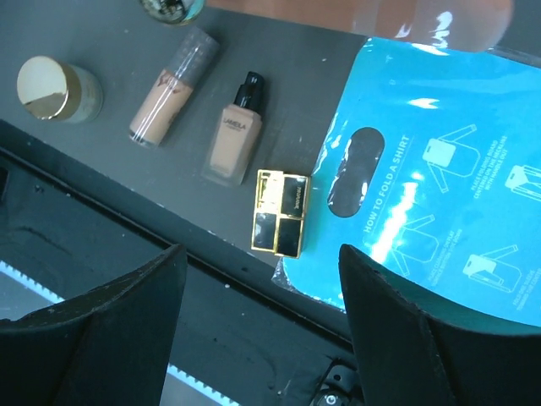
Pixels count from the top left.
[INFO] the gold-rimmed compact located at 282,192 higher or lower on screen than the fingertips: higher
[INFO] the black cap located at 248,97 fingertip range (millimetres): 178
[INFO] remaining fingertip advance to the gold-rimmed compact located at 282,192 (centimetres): 11.7
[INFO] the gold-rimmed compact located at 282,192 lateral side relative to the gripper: right
